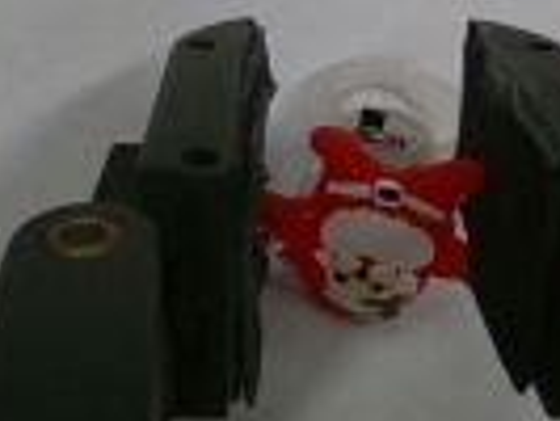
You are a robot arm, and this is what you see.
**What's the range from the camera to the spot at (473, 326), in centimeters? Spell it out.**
twelve centimetres

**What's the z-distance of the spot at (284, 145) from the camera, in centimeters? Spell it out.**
ten centimetres

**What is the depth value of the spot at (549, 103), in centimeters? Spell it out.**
eight centimetres

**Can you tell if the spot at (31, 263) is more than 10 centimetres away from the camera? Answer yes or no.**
no

